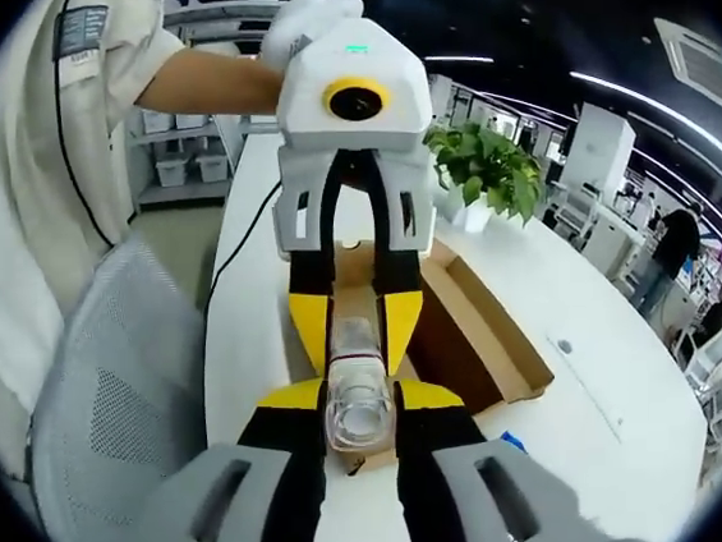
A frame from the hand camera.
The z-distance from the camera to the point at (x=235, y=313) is 361 mm.
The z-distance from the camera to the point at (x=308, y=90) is 91 mm.
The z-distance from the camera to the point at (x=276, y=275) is 445 mm.
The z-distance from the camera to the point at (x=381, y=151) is 140 mm.
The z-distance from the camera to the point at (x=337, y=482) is 209 mm.
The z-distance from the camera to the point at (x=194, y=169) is 2130 mm.
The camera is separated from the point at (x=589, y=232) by 2175 mm.
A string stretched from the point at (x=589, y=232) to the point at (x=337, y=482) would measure 3300 mm.
